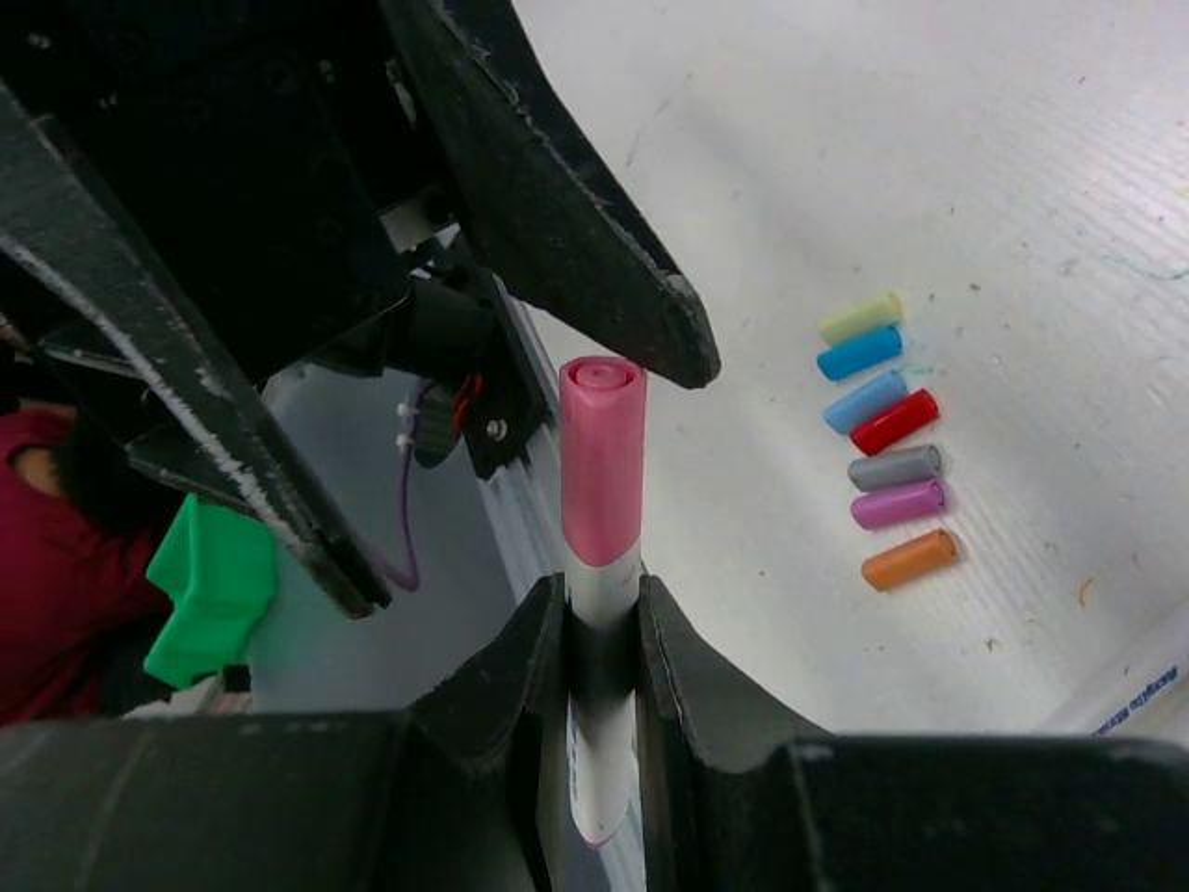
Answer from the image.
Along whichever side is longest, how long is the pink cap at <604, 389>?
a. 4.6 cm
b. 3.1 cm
b.
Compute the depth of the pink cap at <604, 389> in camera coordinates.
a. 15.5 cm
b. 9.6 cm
b.
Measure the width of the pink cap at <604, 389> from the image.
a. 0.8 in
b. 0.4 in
b.
